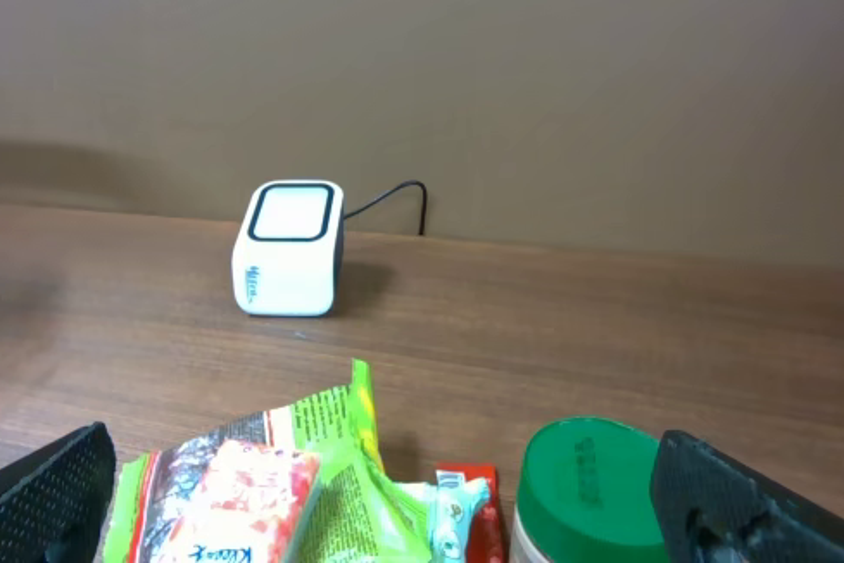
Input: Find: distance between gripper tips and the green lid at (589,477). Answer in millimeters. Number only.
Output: 161
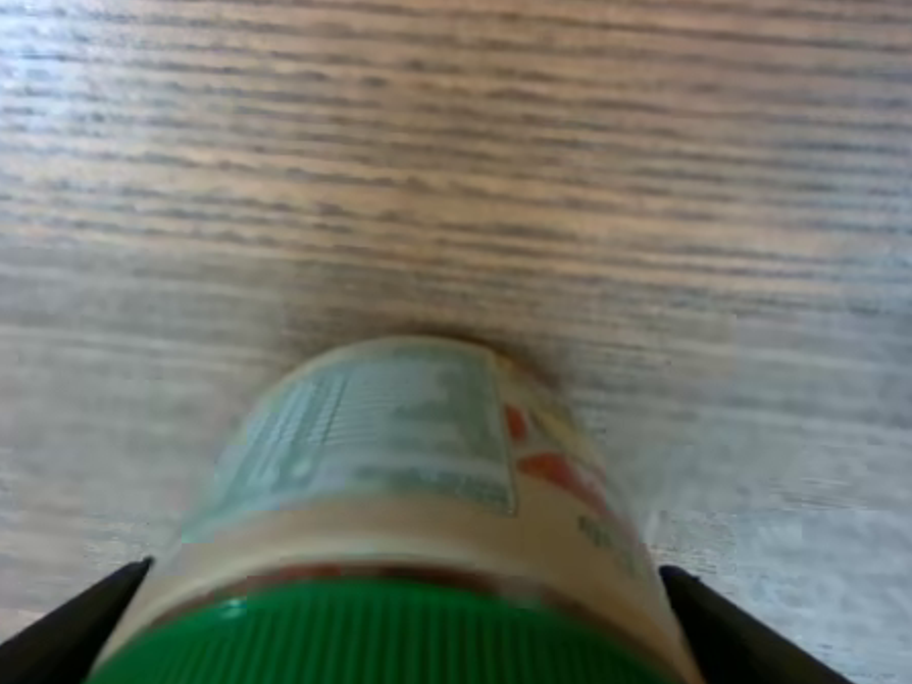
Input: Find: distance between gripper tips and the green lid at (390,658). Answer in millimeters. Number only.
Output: 44
